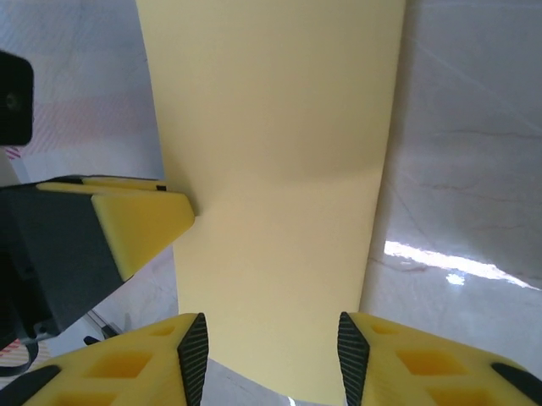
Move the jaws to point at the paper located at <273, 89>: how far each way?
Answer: Right: 0.0 inches and up: 2.2 inches.
